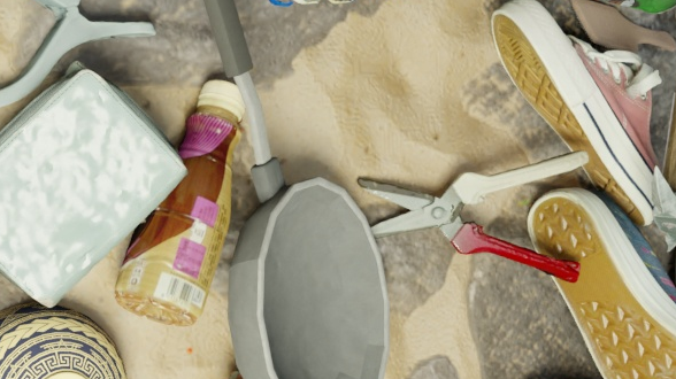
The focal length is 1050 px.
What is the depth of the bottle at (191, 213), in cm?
70.4
